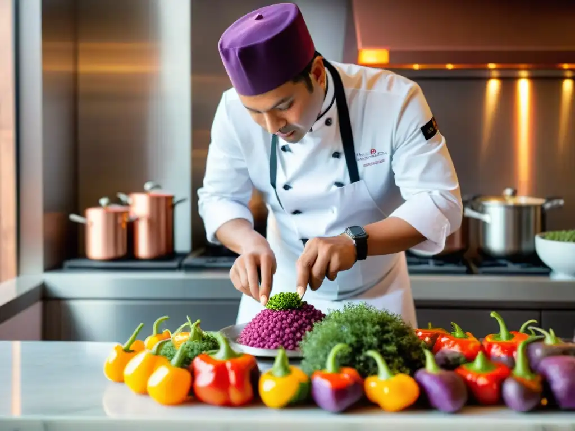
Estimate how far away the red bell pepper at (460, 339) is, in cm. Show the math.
Edges: (439, 335), (475, 358)
Physical span ≈ 7.6 cm
Span in the image = sqrt((475 - 439)^2 + (358 - 335)^2) = 43 px
Focal length ≈ 670 px
Depth = focal length * physical span / span in the image = 670 * 7.6 / 43 = 118.4 cm
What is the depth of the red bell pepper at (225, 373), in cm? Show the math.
Edges: (218, 332), (218, 405)
Physical span ≈ 11.9 cm
Span in the image = 405 - 332 = 73 px
Depth = focal length * physical span / span in the image = 670 * 11.9 / 73 = 109.2 cm
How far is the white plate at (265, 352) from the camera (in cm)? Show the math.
Edges: (228, 326), (297, 358)
Physical span ≈ 14.3 cm
Span in the image = sqrt((297 - 228)^2 + (358 - 326)^2) = 76 px
Depth = focal length * physical span / span in the image = 670 * 14.3 / 76 = 126.1 cm
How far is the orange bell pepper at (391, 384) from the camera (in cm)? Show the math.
Edges: (366, 354), (419, 393)
Physical span ≈ 10.3 cm
Span in the image = sqrt((419 - 366)^2 + (393 - 354)^2) = 66 px
Depth = focal length * physical span / span in the image = 670 * 10.3 / 66 = 104.6 cm
